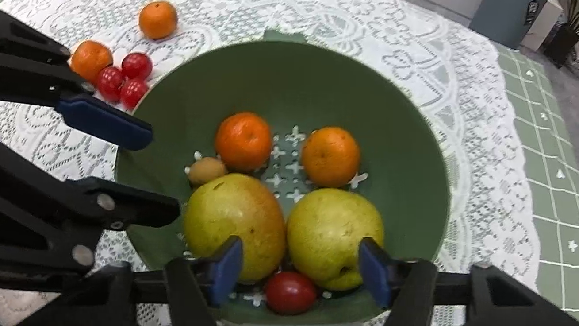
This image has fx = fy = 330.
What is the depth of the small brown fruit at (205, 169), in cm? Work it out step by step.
Actual size: about 2.6 cm
Opposite edges: (188, 177), (222, 162)
Size in the image = sqrt((222 - 188)^2 + (177 - 162)^2) = 37 px
Depth = focal length * actual size / size in the image = 330 * 2.6 / 37 = 23.2 cm
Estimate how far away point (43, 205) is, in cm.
8.0
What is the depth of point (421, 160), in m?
0.21
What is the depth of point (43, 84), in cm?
10.8
